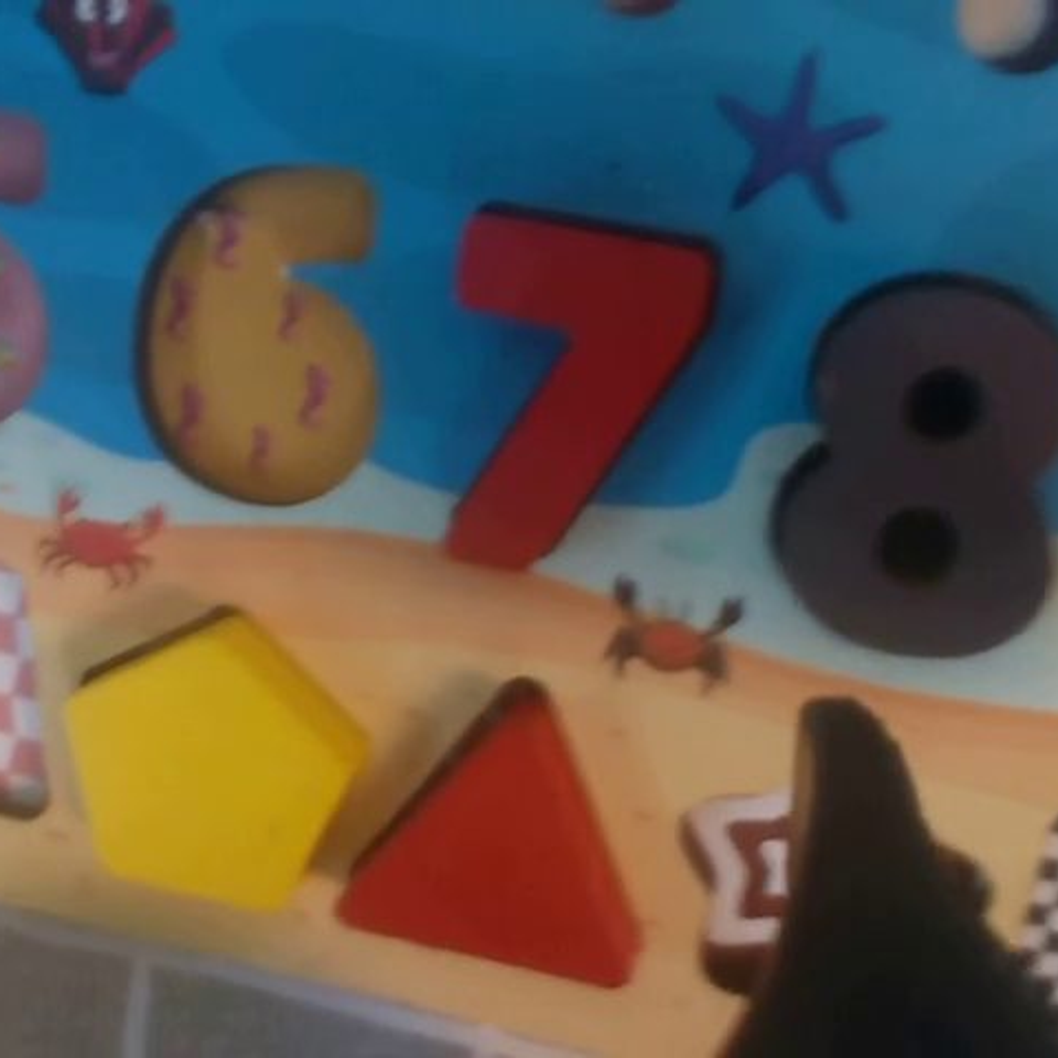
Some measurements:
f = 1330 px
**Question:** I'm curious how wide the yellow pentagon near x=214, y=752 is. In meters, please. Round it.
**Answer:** 0.03 meters

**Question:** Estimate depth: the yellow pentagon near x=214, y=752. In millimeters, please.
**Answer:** 160 millimeters

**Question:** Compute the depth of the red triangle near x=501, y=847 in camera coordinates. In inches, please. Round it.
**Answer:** 6 inches

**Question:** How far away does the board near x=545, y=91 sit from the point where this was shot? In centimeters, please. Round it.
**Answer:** 14 centimeters

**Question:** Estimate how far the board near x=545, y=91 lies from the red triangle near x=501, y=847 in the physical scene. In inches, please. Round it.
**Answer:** 3 inches

